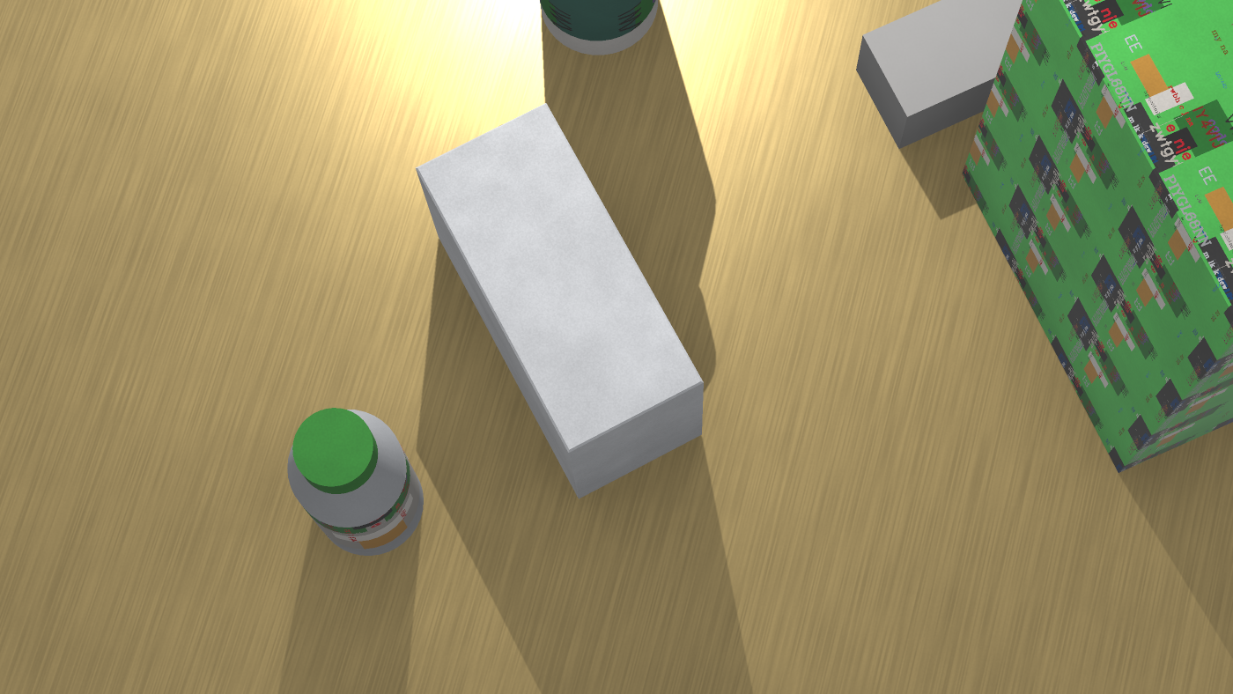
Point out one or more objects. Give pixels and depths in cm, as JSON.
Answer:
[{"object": "box", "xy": [564, 299], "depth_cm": 81.4}]

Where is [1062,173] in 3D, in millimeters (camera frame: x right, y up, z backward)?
(165, 64, -783)

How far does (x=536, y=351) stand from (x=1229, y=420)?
289 mm

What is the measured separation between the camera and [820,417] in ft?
2.896

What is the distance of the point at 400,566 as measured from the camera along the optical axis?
0.870 meters

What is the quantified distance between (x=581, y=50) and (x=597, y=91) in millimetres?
20

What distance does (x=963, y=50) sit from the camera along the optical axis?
0.888 metres

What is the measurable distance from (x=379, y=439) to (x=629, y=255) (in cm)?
11.9

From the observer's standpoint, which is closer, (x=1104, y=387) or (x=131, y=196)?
(x=1104, y=387)

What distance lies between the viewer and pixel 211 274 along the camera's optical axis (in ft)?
2.981

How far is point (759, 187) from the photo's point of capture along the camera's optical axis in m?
0.912

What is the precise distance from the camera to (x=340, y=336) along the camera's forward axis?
0.899 m

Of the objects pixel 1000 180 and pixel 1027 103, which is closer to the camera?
pixel 1027 103

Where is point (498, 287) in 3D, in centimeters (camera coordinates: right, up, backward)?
(-4.6, 2.3, -81.6)

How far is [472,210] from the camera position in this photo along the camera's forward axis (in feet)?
2.707

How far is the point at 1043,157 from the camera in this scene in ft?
2.614

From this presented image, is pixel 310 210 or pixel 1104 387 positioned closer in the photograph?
pixel 1104 387

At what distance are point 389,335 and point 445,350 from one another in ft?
0.081
